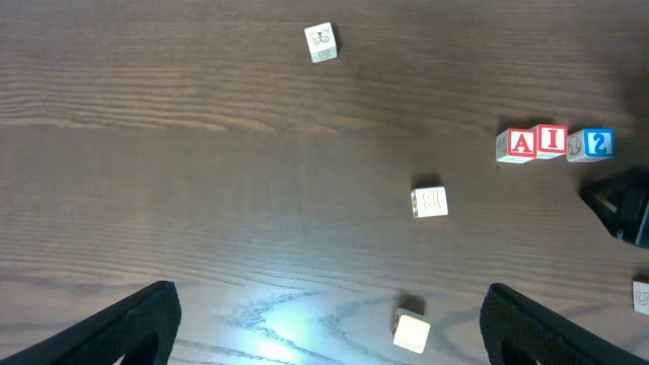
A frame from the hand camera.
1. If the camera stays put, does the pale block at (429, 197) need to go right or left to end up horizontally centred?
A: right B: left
B
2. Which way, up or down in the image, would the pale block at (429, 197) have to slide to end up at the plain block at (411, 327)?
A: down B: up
A
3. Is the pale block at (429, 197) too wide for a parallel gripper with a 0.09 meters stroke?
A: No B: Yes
A
